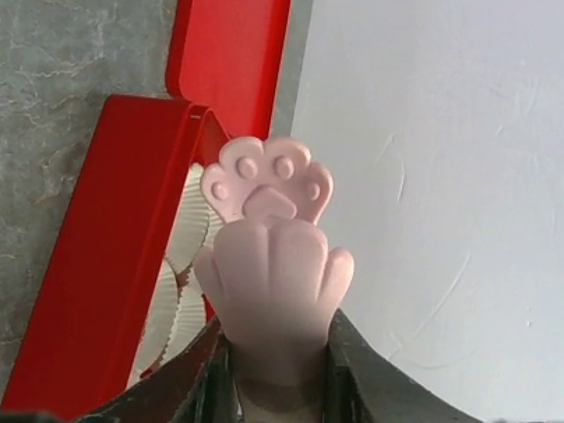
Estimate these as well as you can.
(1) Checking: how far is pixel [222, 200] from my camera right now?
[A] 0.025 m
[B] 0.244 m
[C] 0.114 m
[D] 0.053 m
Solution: [C]
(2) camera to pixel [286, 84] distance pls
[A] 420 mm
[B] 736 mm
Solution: [B]
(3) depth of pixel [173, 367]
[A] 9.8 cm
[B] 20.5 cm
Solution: [A]
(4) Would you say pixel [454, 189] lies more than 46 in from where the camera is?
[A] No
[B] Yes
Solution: [A]
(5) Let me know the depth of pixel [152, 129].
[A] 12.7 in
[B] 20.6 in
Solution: [A]
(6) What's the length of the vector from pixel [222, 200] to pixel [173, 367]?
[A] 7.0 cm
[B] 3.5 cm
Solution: [B]
